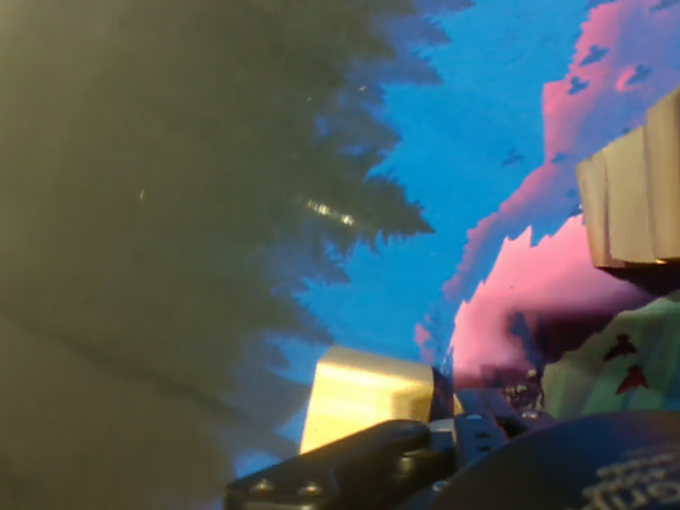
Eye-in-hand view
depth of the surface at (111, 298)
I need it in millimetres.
396 millimetres.
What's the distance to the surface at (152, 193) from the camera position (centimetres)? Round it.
39 centimetres.
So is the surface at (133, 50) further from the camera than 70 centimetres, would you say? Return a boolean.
False
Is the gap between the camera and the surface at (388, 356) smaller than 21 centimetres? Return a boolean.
False
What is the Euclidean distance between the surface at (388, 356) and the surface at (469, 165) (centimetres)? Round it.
12 centimetres.
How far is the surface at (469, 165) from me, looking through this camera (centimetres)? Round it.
37 centimetres.
